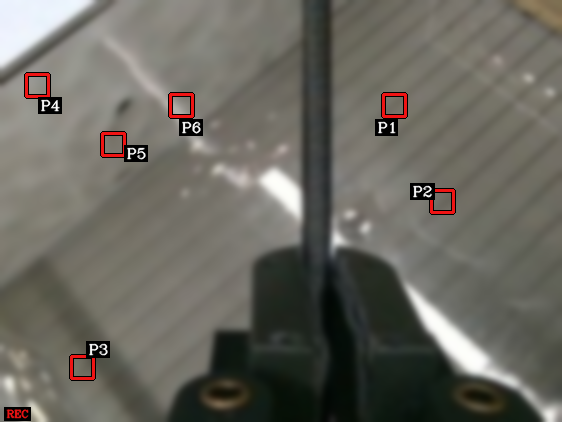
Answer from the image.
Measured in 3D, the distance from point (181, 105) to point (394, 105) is 81 millimeters.
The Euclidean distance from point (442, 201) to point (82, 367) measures 138 millimeters.
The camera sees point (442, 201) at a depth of 218 millimeters.
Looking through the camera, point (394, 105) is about 237 millimeters away.
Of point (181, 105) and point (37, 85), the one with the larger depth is point (181, 105).
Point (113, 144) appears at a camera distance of 217 millimeters.
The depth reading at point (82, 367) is 206 millimeters.
